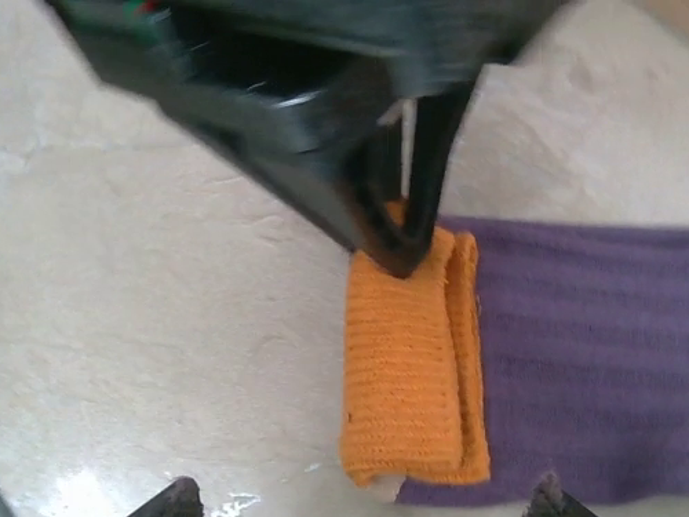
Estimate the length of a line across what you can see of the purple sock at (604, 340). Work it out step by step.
Physical span ≈ 9.3 cm
Opposite edges: (601, 502), (607, 229)
Span in pixels = √((607 − 601)² + (502 − 229)²) = 273 px
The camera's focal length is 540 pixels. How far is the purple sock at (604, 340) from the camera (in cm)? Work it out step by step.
Depth = focal length × physical span ÷ span in pixels = 540 × 9.3 ÷ 273 = 18.4 cm
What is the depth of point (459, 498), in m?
0.16
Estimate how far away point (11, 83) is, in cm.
21.1
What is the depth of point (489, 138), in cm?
20.5
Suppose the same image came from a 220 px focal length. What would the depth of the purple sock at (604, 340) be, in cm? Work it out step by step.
Depth = focal length × physical span ÷ span in pixels = 220 × 9.3 ÷ 273 = 7.5 cm
